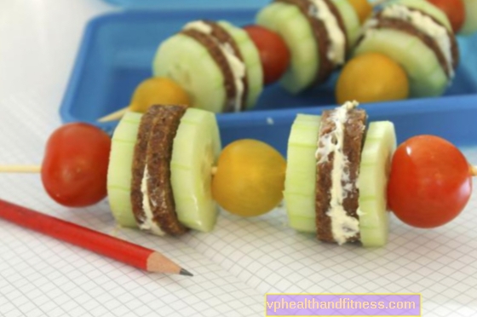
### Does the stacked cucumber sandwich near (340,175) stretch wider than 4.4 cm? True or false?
false

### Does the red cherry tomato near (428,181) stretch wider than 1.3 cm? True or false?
true

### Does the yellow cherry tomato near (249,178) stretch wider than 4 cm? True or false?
false

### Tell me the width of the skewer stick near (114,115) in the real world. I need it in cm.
0.3 cm

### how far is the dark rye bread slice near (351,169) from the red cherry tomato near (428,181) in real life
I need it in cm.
2.6 cm

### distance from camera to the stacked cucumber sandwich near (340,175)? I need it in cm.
34.4 cm

